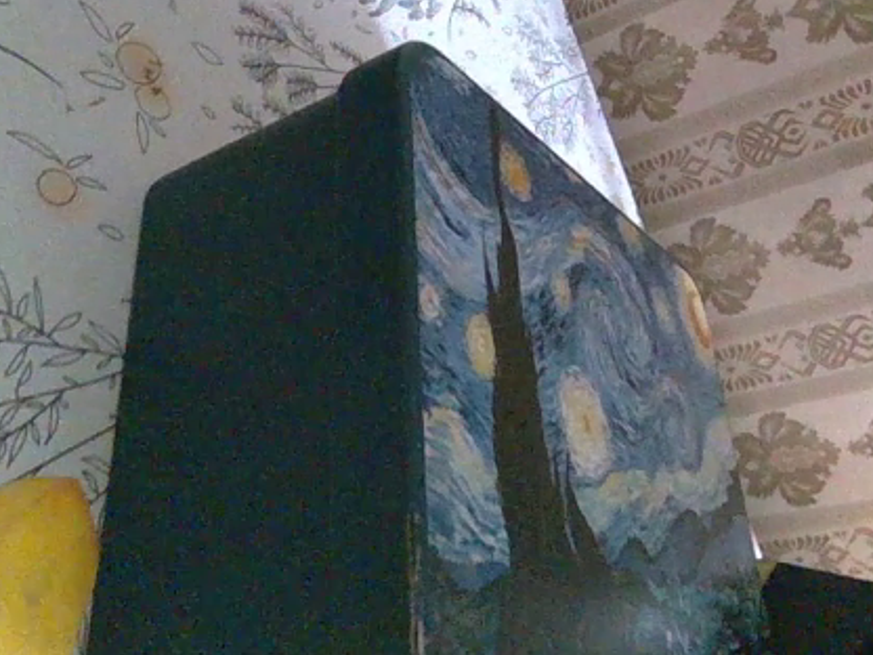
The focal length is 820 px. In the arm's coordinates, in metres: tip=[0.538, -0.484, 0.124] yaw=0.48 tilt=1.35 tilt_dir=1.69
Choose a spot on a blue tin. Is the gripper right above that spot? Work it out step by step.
Blue tin: pixel (435, 441)
Going straight down, the gripper lands at: (8, 626)
Offset right in the picture ≈ 0.015 m
Offset up in the picture ≈ 0.019 m
Picture right, in the arm's axes = (cos(yaw), sin(yaw)) = (cos(0.48), sin(0.48)) = (0.887, 0.462)
Picture up, in the arm's axes = (-sin(yaw), cos(yaw)) = (-0.462, 0.887)
Move = offset right * picture right + offset up * picture up = 0.015 * (0.887, 0.462) + 0.019 * (-0.462, 0.887) = (0.005, 0.024) m
Target = tip + move = (0.538, -0.484) + (0.005, 0.024) = (0.543, -0.460) m
Distance to move = sqrt(0.005^2 + 0.024^2) = 0.025 m
Lined up (within 0.02 m)? 0.025 >= 0.02, so no
